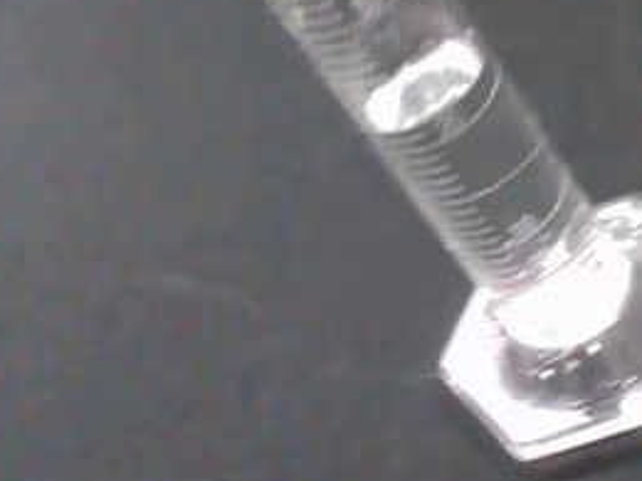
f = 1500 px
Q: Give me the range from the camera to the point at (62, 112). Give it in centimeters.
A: 46.6
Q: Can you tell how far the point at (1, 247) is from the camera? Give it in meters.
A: 0.435
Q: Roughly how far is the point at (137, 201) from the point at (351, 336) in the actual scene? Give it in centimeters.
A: 10.2
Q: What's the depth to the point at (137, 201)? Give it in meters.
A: 0.415
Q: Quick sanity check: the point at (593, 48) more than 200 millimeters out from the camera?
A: Yes.
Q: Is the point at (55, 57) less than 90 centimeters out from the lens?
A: Yes.
